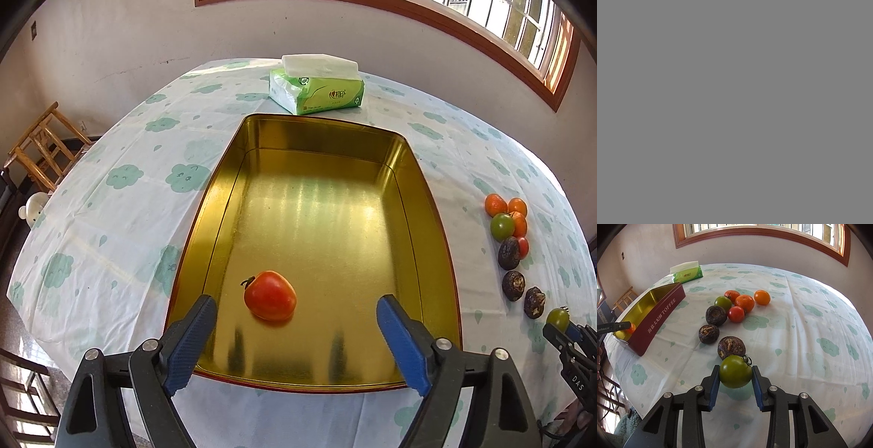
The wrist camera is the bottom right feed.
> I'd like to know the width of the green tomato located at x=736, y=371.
Close to 3.3 centimetres.
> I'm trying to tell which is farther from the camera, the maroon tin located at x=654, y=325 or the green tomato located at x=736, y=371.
The maroon tin is the farther one.
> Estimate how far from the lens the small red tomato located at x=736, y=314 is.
Looks like 18.7 centimetres.
